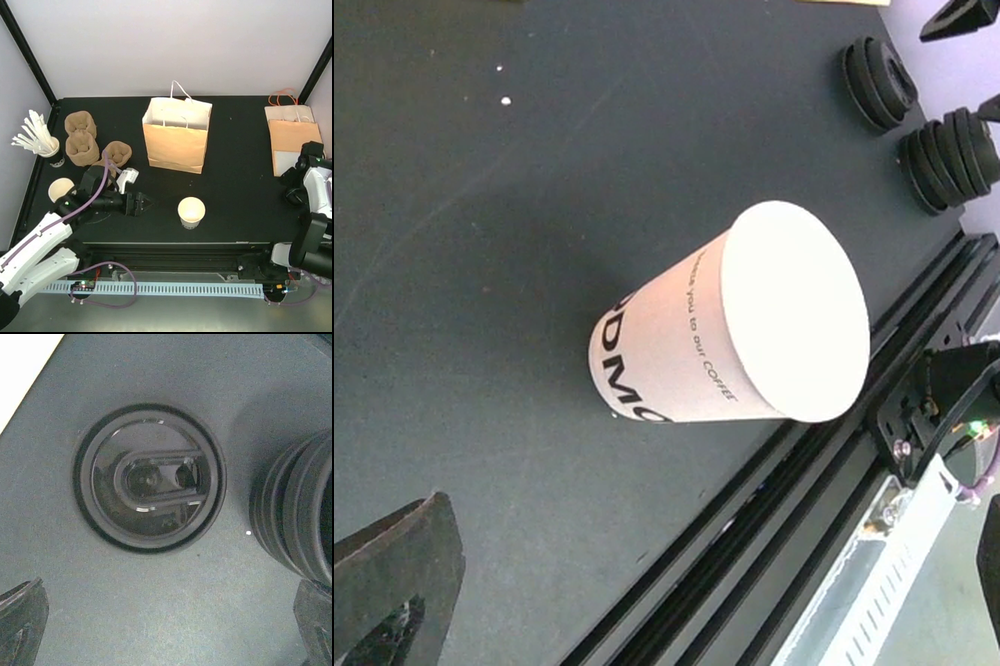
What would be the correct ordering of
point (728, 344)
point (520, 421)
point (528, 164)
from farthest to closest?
point (528, 164) → point (520, 421) → point (728, 344)

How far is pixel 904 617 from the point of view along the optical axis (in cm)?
39.8

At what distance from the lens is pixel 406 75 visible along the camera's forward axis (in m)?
0.262

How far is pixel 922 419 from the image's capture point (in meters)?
0.447

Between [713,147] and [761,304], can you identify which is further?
[713,147]

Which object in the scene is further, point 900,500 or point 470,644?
point 900,500

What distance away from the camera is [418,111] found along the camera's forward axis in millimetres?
263

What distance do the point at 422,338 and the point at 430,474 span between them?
0.177 feet

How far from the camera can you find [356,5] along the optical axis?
0.255m

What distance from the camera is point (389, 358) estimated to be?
0.765 ft

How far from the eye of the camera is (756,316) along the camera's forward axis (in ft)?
0.678

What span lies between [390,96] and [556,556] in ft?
0.682

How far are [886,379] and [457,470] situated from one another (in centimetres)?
32.8

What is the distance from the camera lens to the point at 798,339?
21.8 centimetres

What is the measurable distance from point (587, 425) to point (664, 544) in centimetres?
7.2

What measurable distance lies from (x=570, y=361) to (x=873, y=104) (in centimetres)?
39.3

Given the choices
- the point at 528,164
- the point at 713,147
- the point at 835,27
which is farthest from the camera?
the point at 835,27

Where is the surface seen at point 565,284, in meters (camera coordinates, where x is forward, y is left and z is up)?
(0.290, 0.049, 0.023)

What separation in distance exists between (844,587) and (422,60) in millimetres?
371

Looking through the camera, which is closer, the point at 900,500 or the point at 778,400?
the point at 778,400

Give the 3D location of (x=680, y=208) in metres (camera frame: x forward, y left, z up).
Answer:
(0.352, -0.008, 0.074)

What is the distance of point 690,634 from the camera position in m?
0.289

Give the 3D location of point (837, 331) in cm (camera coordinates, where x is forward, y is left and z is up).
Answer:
(23.5, -7.0, 0.1)
